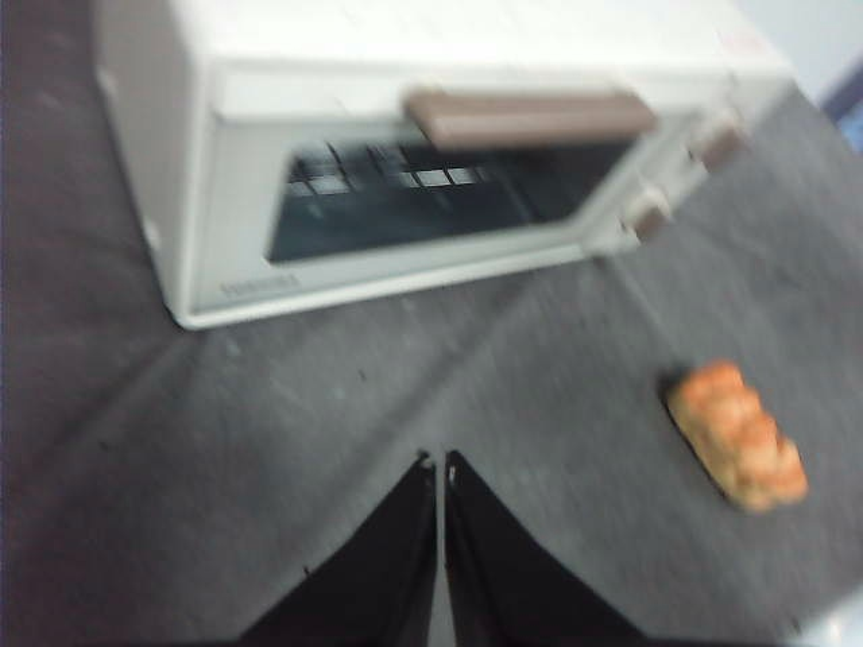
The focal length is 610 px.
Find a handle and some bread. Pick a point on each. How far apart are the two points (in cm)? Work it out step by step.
Handle: at (453, 120), depth: about 24.1 cm
Bread: at (742, 448), depth: about 41.1 cm
Difference in the image plane: about 25.5 cm
Depth difference = 41.1 - 24.1 = 17.0 cm
Total distance = sqrt(difference in the image plane^2 + depth difference^2) = sqrt(25.5^2 + 17.0^2) = 30.6 cm
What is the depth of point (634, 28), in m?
0.320
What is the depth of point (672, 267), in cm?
56.7
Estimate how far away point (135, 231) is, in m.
0.387
